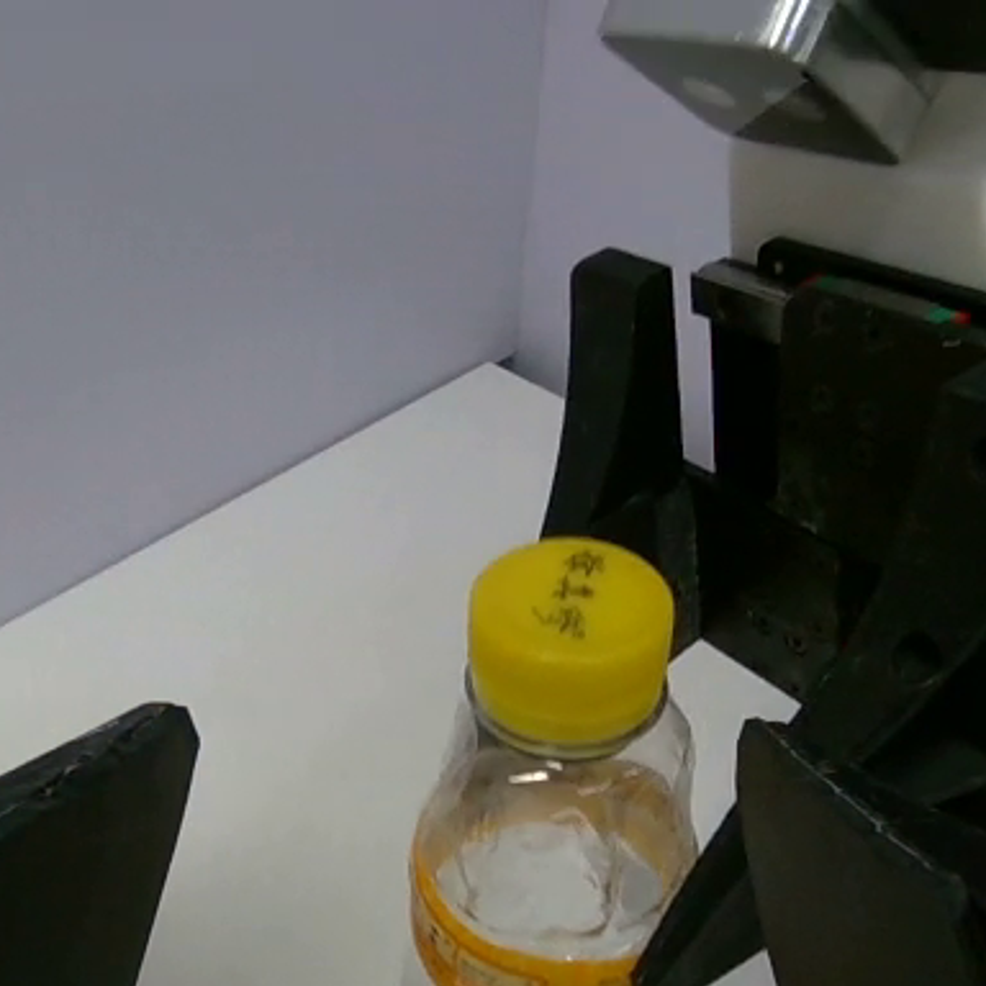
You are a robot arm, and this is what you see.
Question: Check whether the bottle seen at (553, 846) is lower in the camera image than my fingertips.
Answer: Yes.

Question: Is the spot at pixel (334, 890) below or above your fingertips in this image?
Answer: The spot at pixel (334, 890) appears below the fingertips in the image.

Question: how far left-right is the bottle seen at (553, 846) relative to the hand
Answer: About 15 millimeters right.

